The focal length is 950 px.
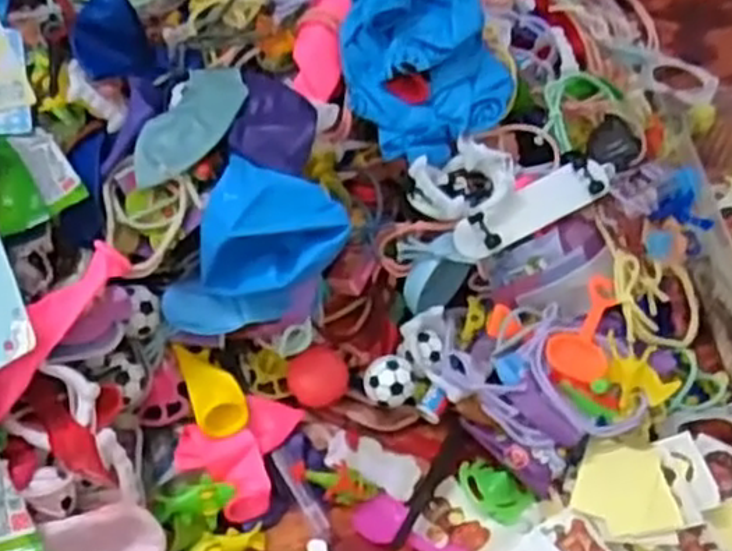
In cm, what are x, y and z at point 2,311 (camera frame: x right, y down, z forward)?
(-12.9, 1.3, 33.4)

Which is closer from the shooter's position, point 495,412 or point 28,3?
point 495,412

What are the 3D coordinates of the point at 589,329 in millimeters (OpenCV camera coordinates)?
(96, 24, 410)

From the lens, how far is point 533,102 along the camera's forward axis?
449mm

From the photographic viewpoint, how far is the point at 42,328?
35.0cm

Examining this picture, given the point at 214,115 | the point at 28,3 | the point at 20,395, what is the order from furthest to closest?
the point at 28,3 → the point at 214,115 → the point at 20,395

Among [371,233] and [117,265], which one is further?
[371,233]

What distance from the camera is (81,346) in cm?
37.1

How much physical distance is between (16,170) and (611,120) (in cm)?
26.8

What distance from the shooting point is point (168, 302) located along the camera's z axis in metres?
0.387

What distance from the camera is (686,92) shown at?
0.542 metres

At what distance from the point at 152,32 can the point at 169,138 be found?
0.277 ft

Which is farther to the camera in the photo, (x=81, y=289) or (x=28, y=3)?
(x=28, y=3)

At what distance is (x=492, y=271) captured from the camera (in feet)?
1.390

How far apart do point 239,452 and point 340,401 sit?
0.176 feet

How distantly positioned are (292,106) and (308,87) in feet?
0.106

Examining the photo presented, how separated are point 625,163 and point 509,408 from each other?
133mm

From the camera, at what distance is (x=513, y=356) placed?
1.330 feet

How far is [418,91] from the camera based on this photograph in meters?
0.419

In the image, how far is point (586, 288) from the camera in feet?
1.382

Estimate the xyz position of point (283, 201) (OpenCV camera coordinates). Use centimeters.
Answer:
(-3.2, -2.9, 36.8)

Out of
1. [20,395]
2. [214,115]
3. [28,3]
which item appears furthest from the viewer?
[28,3]

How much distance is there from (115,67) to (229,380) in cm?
14.8
